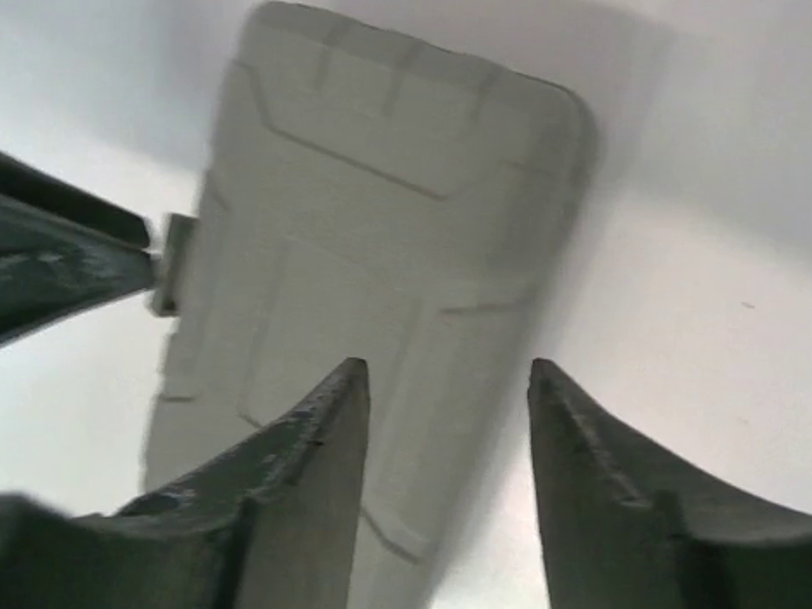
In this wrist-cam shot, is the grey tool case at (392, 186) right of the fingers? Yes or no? no
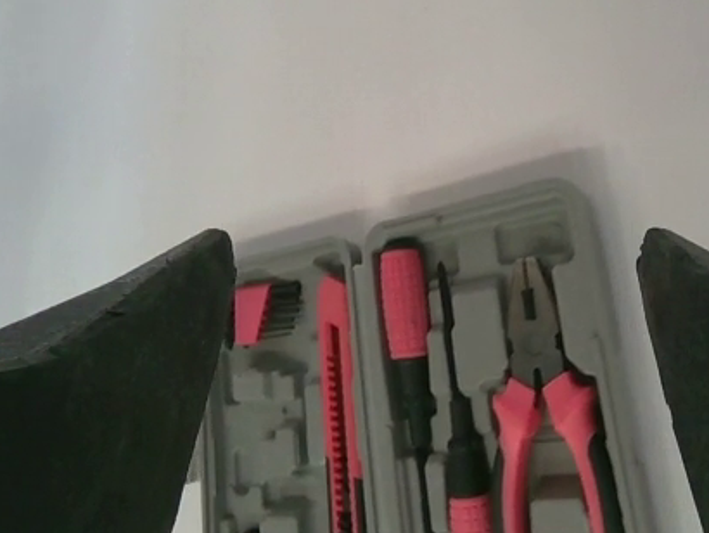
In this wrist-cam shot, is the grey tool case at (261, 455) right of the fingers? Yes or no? no
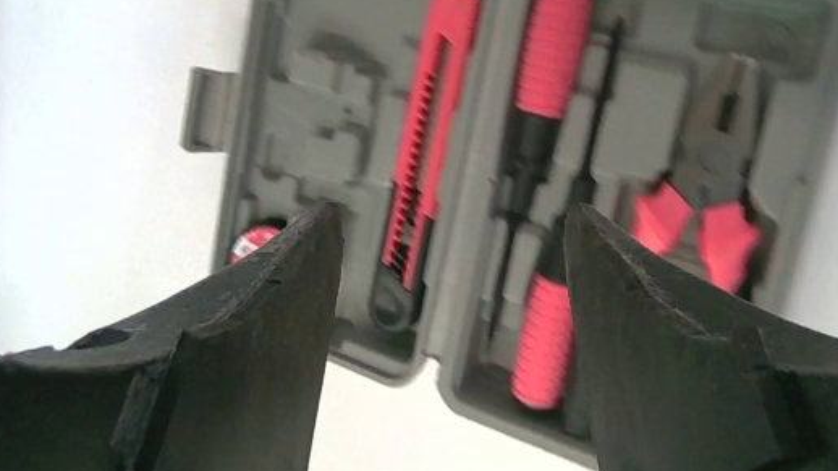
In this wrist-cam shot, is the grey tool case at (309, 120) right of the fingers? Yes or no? no
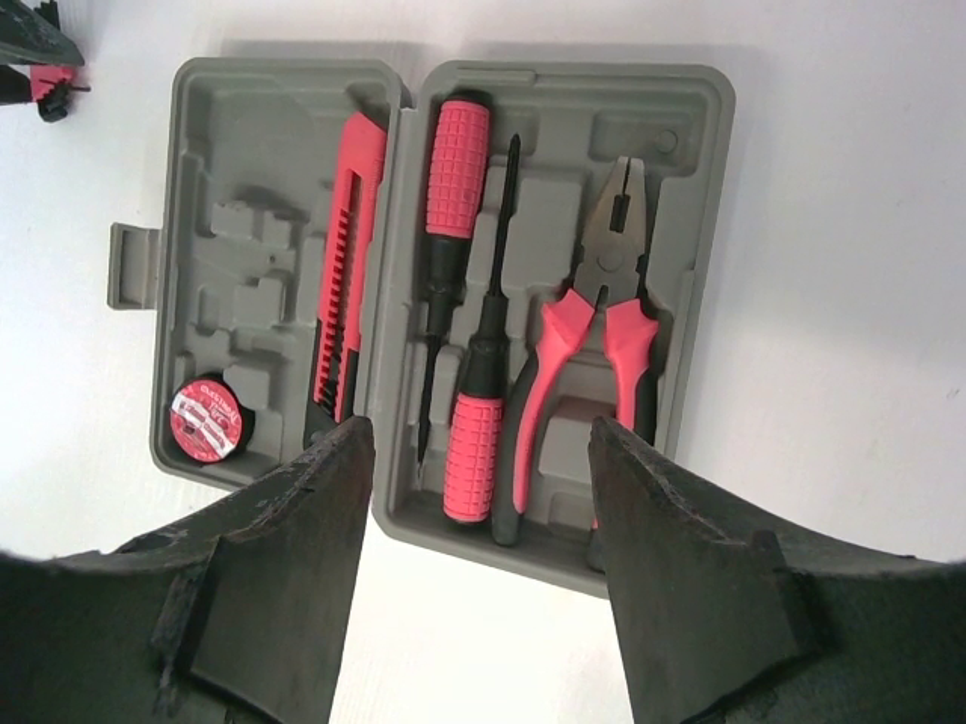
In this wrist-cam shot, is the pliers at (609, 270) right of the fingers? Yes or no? yes
